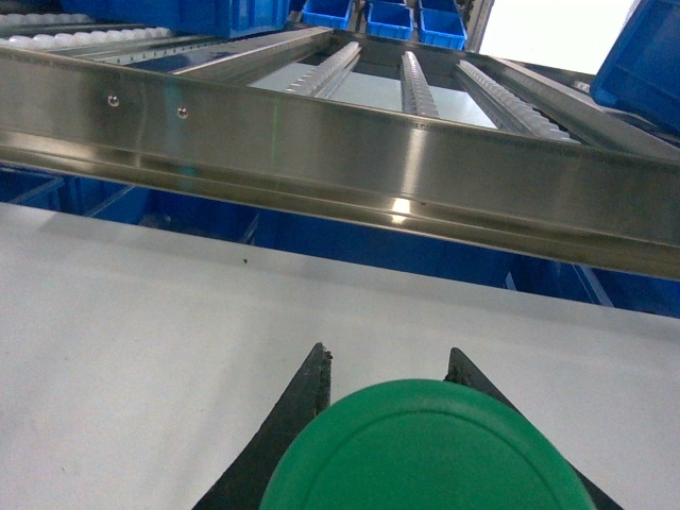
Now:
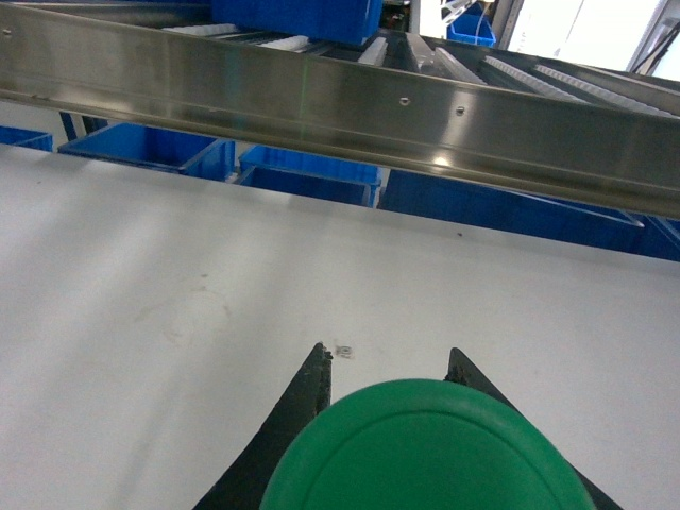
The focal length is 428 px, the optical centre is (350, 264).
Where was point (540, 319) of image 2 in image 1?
[505, 313]
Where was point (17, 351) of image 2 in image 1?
out of view
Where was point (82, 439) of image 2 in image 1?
[21, 436]
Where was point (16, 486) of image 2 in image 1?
out of view
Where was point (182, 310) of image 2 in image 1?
[138, 305]
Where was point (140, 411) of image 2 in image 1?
[86, 407]
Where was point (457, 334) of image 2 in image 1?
[419, 328]
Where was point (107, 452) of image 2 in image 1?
[47, 449]
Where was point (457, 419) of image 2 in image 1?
on the gripper
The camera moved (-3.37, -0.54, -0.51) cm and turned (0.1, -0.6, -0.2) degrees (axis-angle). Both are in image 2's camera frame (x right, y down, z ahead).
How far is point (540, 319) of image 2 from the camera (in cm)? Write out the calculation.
In image 1: (505, 313)
Lens distortion: small
With the camera's turn undone = (505, 313) rotated by (-0.1, 0.6, 0.2) degrees = (510, 314)
Disparity in x = 510 − 540 = -30 px
Pixels from centre = 510 − 350 = 160 px
Depth = (focal length × move right − pixels from centre × move ahead) ÷ disparity = (428 × (-3.37) − 160 × (-0.51)) ÷ (-30) = (-1442.36 − (-81.6)) ÷ (-30) = -1360.76 ÷ (-30) = 45.4 cm
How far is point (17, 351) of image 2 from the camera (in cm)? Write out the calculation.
In image 1: out of view, so can't triangulate
Depth by eye ≈ 33.6 cm
